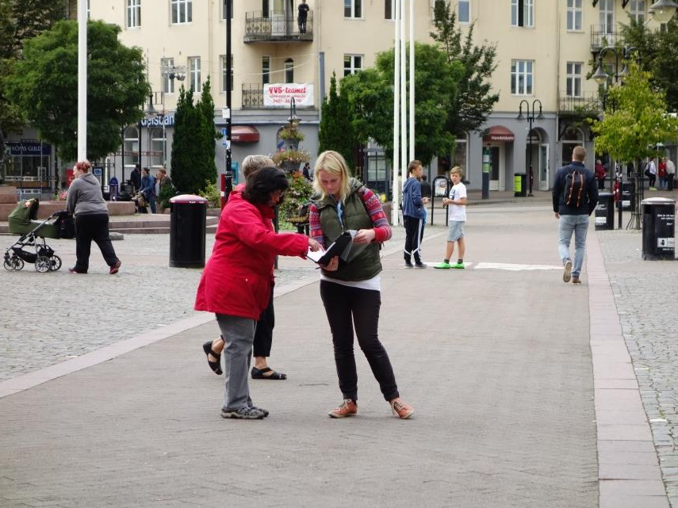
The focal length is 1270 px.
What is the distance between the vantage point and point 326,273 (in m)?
7.57

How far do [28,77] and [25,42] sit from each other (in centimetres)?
278

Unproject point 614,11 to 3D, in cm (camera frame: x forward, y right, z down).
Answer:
(6711, 1464, -1291)

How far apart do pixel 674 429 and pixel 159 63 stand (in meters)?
57.0

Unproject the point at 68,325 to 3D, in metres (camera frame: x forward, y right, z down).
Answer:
(12.37, -2.63, 0.70)

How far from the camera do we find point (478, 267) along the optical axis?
817 inches

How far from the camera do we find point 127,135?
6456 cm

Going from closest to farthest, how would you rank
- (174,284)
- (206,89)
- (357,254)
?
(357,254) → (174,284) → (206,89)

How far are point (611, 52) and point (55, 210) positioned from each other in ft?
136

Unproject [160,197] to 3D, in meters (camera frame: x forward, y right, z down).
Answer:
(42.57, -5.99, -1.89)

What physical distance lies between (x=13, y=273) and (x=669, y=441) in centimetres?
1345

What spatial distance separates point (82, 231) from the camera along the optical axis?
1836 centimetres

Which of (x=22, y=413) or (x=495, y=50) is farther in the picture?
(x=495, y=50)

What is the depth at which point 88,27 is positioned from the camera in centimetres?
5036

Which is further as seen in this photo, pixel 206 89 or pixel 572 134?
pixel 572 134

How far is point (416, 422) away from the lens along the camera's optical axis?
753 cm

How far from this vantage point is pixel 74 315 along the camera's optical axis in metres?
13.3

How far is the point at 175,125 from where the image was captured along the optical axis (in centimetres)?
4398

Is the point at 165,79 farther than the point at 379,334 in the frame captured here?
Yes

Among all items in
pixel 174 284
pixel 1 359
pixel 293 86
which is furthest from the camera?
pixel 293 86

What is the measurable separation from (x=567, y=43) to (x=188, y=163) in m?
28.8

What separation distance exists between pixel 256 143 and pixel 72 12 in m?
20.4

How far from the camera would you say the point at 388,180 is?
179 ft
